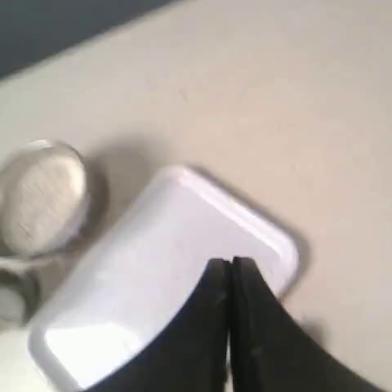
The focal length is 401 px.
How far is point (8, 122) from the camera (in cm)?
62.8
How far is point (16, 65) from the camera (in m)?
0.720
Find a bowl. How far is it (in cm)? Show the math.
Pixel: (33, 199)
Edge pixels: (34, 141), (34, 256)
Size in pixels = 256 − 141 = 115 px
Physical size ≈ 13.6 cm
Distance = focal length × physical size ÷ size in pixels = 401 × 13.6 ÷ 115 = 47.4 cm
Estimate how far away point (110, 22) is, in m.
0.706
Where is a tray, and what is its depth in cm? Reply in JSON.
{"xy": [157, 262], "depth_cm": 43.5}
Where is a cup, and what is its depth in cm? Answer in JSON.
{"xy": [3, 295], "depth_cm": 40.9}
